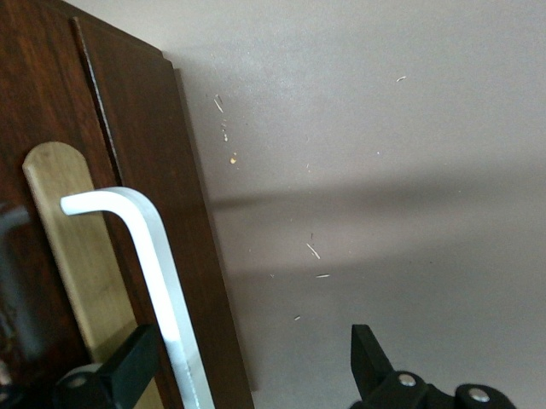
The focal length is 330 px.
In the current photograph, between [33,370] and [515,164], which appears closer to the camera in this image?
[33,370]

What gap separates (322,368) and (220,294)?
122 millimetres

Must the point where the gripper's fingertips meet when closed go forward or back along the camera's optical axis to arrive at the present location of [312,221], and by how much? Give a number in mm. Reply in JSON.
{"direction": "forward", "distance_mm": 110}

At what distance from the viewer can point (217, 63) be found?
25.4 centimetres

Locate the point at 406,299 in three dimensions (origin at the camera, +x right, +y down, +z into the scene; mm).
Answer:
(111, 77, 279)

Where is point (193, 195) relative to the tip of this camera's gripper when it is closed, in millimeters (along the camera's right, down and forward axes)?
(-53, -72, 89)

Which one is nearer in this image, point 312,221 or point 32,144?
point 32,144

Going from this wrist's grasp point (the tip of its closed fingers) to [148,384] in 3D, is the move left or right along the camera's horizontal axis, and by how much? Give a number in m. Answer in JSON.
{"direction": "left", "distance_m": 0.045}

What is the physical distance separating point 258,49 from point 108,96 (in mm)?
126

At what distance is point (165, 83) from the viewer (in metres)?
0.24

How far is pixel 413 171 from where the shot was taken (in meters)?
0.25

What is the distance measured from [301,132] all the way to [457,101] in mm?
115

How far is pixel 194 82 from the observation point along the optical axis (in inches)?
10.22

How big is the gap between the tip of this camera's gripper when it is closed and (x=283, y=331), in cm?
14.8

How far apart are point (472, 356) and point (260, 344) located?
0.19m

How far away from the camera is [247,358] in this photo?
12.36 inches

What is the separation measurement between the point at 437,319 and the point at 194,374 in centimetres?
22.7

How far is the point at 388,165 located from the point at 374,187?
2.0cm

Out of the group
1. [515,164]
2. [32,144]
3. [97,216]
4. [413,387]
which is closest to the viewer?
[413,387]

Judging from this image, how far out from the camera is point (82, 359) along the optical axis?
0.12m

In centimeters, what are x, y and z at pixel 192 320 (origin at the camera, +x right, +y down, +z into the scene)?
(-5.4, 7.3, 21.4)

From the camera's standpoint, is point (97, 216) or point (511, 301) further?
point (511, 301)

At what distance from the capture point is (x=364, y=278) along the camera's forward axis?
0.917 ft

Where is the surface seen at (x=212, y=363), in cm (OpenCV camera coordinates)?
(-4.5, 11.0, 23.3)

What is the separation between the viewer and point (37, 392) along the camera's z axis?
0.11m

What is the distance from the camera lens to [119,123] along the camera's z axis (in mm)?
171

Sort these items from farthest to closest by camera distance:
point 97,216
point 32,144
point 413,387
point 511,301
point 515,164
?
1. point 511,301
2. point 515,164
3. point 97,216
4. point 32,144
5. point 413,387
